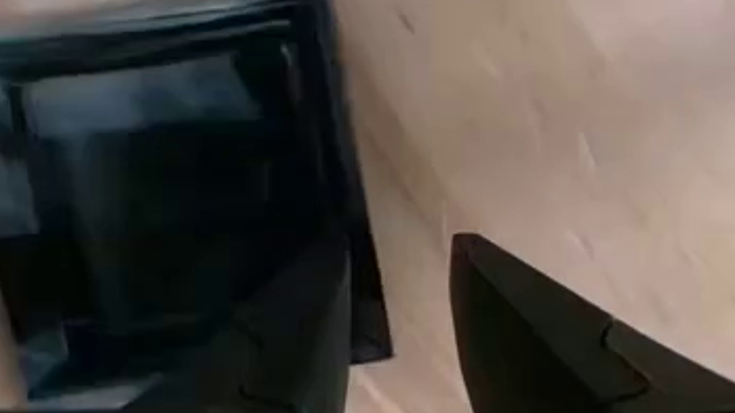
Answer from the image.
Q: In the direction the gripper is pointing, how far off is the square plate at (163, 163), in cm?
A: 1.8 cm.
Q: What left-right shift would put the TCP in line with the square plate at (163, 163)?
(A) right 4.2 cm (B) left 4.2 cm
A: B
